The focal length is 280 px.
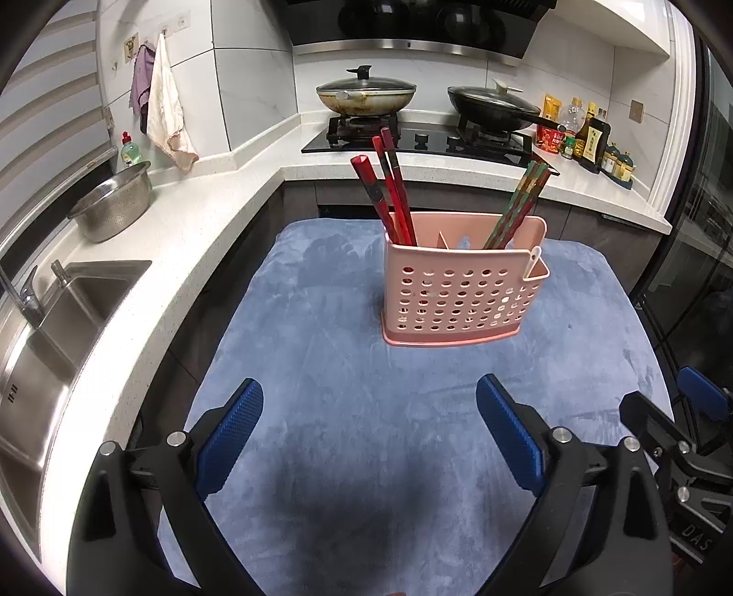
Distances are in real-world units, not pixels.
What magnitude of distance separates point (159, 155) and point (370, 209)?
2.225 ft

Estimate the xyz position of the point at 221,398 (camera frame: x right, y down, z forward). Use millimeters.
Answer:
(-175, 120, 291)

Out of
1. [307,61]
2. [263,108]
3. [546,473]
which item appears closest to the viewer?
[546,473]

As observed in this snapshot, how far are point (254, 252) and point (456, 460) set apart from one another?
53.8cm

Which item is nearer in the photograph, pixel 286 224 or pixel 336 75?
pixel 286 224

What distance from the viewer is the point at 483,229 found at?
28.7cm

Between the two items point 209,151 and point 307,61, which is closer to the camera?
point 209,151

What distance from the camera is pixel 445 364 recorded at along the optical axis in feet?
1.051

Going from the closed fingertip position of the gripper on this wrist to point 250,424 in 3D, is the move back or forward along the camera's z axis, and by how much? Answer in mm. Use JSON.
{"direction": "back", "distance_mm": 36}

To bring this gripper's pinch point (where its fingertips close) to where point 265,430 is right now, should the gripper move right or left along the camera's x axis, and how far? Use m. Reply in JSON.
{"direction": "left", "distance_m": 0.110}

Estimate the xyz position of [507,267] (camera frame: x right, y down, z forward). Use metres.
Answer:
(0.134, -0.029, 0.247)

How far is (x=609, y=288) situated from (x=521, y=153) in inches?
21.57

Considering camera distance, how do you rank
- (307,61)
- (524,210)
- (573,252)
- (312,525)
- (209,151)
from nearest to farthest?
1. (312,525)
2. (524,210)
3. (573,252)
4. (209,151)
5. (307,61)

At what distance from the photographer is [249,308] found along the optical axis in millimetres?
386

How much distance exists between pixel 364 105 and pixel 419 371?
0.738 meters

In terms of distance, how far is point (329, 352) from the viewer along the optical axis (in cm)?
33.6

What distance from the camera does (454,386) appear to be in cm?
30.0

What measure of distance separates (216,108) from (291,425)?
0.727 m

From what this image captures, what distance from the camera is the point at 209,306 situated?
1.388ft

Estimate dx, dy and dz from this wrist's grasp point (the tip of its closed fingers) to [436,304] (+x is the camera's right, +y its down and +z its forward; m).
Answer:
(0.072, -0.028, 0.155)

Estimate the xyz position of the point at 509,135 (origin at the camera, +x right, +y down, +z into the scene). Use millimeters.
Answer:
(485, -556, 758)

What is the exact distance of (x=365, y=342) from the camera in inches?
13.58

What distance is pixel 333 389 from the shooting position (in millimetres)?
303

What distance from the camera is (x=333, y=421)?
0.277m

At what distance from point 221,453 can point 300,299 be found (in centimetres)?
33.4

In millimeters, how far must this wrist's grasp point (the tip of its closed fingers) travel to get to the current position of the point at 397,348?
212

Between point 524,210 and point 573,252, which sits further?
point 573,252
